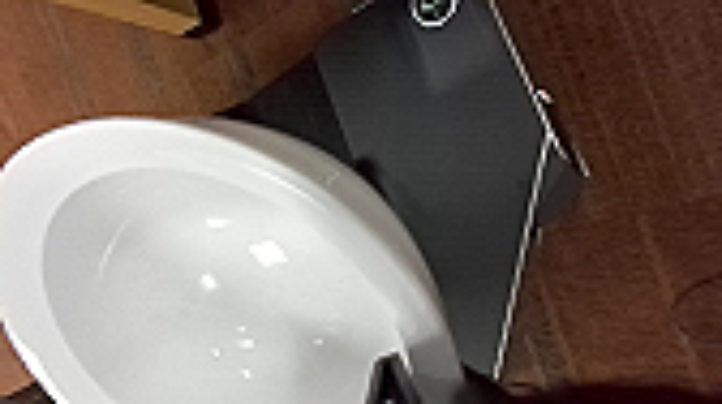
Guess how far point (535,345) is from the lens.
~743 millimetres.
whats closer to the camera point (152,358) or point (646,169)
Point (152,358).
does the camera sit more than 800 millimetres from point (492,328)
No.
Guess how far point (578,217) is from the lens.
~673 millimetres.
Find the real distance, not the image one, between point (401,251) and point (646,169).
~666 millimetres.
